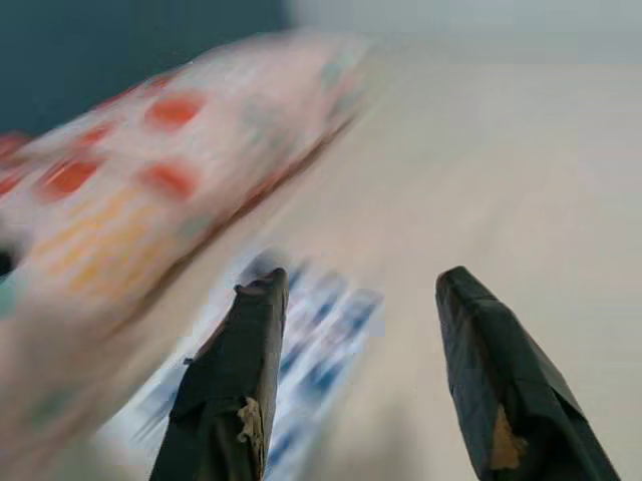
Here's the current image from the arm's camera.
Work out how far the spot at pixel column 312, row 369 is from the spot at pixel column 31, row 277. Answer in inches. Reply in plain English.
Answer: The 3D distance between the spot at pixel column 312, row 369 and the spot at pixel column 31, row 277 comes to 10.6 in.
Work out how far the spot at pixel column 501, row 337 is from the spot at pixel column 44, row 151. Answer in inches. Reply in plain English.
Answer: The 3D distance between the spot at pixel column 501, row 337 and the spot at pixel column 44, row 151 comes to 21.3 in.
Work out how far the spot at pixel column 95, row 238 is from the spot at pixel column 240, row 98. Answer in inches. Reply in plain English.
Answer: The 3D distance between the spot at pixel column 95, row 238 and the spot at pixel column 240, row 98 comes to 9.4 in.
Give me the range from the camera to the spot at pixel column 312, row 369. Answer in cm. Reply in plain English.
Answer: The distance from the camera to the spot at pixel column 312, row 369 is 32.1 cm.
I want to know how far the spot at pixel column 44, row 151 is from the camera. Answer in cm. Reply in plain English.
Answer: The distance between the lens and the spot at pixel column 44, row 151 is 46.8 cm.
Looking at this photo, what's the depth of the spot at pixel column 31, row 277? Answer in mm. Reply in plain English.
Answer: The spot at pixel column 31, row 277 lies at roughly 368 mm from the camera.
